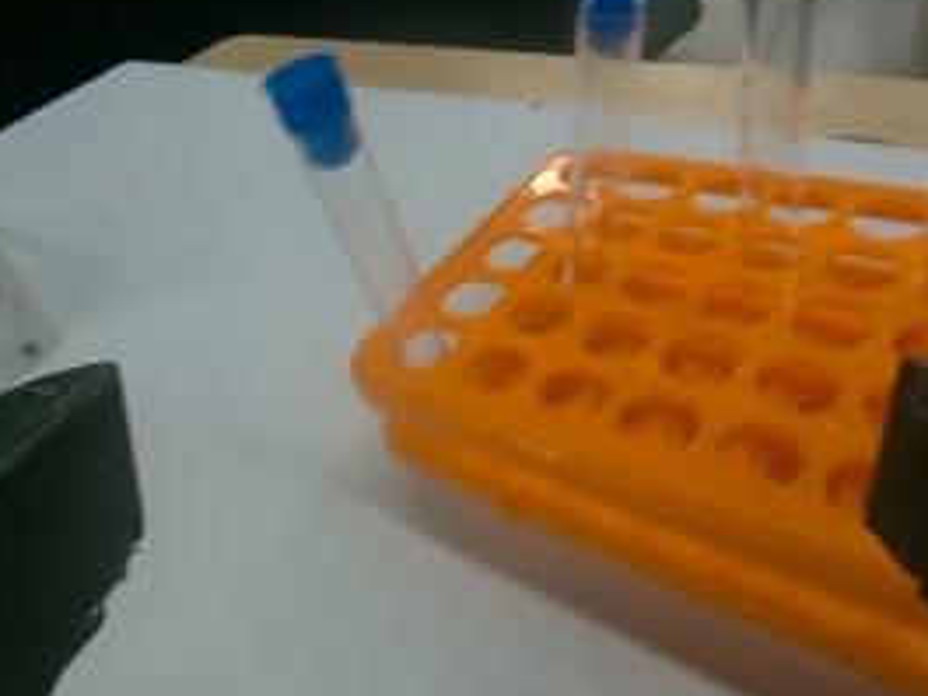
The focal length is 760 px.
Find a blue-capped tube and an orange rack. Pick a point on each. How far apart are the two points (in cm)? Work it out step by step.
Blue-capped tube: at (306, 85), depth: about 15.2 cm
Orange rack: at (653, 403), depth: about 17.6 cm
Difference across the image: about 9.9 cm
Depth difference = 17.6 - 15.2 = 2.4 cm
Total distance = sqrt(difference across the image^2 + depth difference^2) = sqrt(9.9^2 + 2.4^2) = 10.2 cm
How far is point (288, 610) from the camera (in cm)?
21.4
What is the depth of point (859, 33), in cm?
188.9
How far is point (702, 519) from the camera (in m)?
0.157
